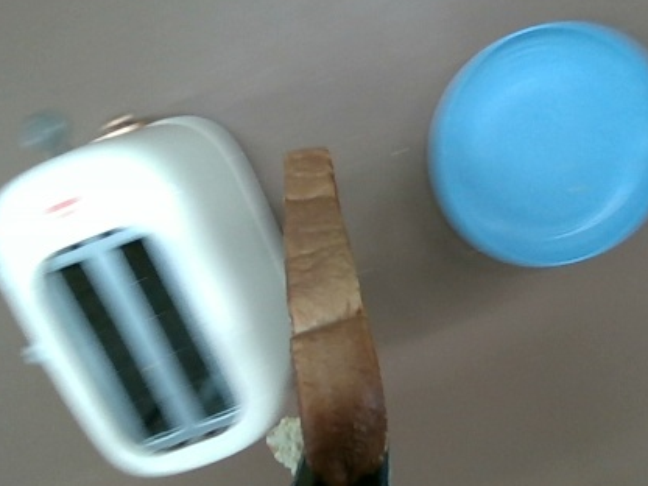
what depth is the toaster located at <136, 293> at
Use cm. 39.1 cm
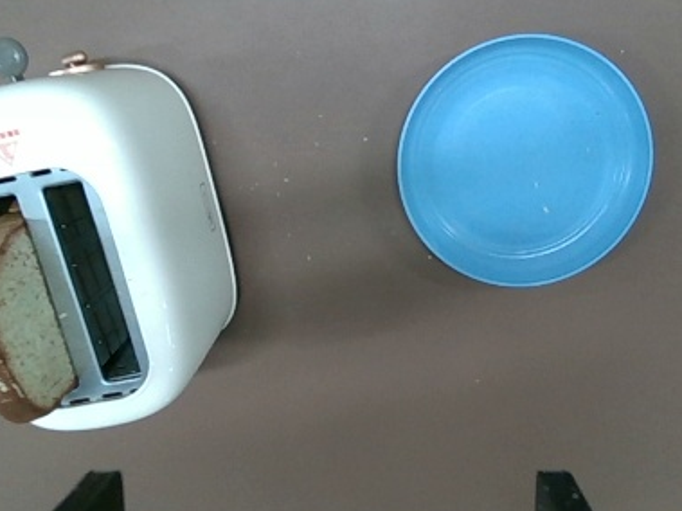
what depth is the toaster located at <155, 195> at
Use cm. 43.8 cm
